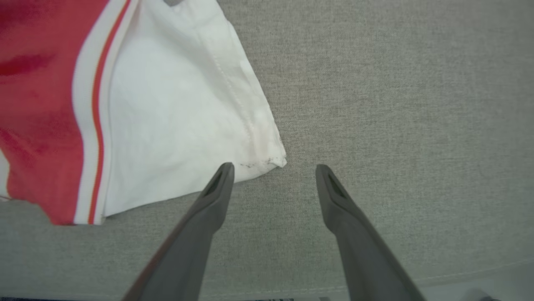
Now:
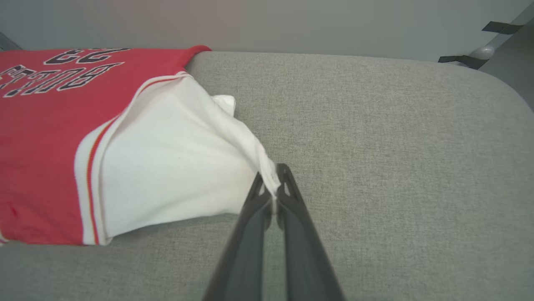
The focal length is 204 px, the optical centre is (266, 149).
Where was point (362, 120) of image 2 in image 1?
out of view
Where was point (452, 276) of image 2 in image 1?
out of view
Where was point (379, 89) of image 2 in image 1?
out of view
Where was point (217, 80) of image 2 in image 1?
out of view
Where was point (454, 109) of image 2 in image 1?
out of view
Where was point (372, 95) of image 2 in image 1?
out of view
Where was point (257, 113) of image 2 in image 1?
out of view
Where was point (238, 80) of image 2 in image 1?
out of view
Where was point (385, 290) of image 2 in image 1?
out of view
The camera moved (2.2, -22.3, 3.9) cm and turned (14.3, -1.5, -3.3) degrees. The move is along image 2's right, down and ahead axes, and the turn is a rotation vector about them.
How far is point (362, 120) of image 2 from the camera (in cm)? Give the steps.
Match in image 1: out of view, so can't triangulate
Estimated depth ≈ 19.3 cm
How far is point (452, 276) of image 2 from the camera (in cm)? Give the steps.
Match in image 1: out of view, so can't triangulate
Estimated depth ≈ 14.7 cm
